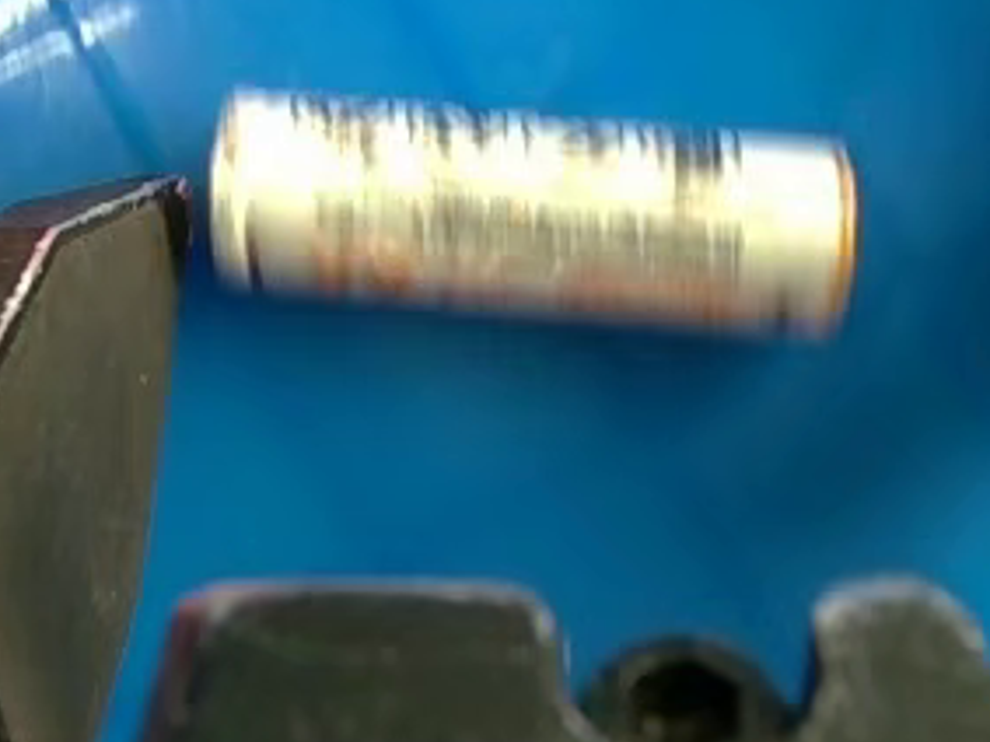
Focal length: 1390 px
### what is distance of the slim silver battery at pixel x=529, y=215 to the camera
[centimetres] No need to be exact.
about 10 centimetres

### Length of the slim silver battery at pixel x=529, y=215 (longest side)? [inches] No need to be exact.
about 2 inches

